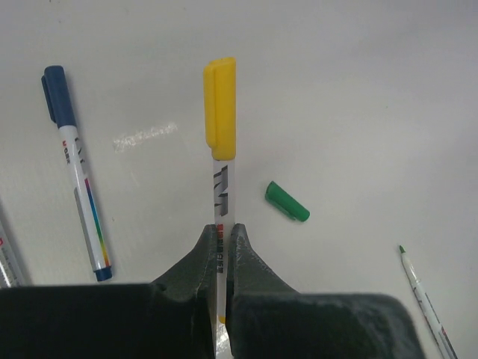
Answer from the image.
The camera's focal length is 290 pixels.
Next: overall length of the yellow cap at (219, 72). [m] 0.040 m
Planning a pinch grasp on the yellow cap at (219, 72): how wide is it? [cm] 1.2 cm
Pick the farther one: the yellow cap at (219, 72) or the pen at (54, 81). The pen
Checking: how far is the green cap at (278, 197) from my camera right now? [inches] 9.1 in
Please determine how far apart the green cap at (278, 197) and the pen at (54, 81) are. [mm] 174 mm
